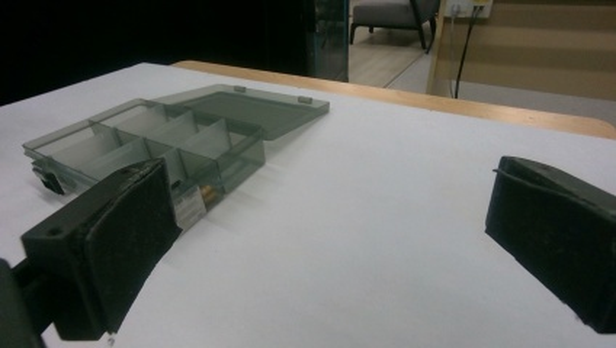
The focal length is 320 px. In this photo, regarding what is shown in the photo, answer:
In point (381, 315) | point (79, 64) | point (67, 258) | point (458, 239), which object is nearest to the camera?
point (67, 258)

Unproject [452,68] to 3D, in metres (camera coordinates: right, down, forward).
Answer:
(0.666, -0.482, 1.442)

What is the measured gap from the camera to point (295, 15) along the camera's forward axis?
1522mm

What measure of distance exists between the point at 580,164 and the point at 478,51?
49.75 inches

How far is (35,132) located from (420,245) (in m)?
0.50

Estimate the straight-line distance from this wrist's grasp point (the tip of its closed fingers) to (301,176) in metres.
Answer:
0.20

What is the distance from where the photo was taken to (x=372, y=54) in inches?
122.26

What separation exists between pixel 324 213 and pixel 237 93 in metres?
0.29

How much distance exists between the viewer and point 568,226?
2.54 inches

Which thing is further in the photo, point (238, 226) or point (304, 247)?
point (238, 226)

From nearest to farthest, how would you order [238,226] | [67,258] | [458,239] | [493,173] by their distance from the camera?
[67,258]
[458,239]
[238,226]
[493,173]

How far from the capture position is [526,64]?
126.5 centimetres

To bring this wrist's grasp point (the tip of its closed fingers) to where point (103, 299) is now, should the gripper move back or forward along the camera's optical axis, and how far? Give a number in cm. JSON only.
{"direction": "back", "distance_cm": 5.3}

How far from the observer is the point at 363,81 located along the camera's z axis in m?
2.47

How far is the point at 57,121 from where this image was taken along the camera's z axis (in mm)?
455

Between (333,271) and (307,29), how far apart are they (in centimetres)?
155.6

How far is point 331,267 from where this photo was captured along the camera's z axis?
0.22 metres

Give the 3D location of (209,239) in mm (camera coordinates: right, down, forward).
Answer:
(-76, 51, 245)

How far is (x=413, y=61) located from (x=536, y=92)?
167.3cm

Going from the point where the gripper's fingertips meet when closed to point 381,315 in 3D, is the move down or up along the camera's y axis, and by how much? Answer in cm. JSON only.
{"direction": "down", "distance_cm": 7.6}

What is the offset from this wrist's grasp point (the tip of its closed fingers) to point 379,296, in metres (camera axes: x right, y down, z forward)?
(0.036, 0.069, 0.082)

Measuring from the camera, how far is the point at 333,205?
27.0 centimetres

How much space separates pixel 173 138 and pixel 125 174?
280 mm

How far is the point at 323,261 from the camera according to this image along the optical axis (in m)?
0.22

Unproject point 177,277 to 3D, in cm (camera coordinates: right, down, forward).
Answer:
(-8.9, 7.1, 21.6)

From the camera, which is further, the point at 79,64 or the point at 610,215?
the point at 79,64

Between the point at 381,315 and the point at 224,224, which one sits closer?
the point at 381,315
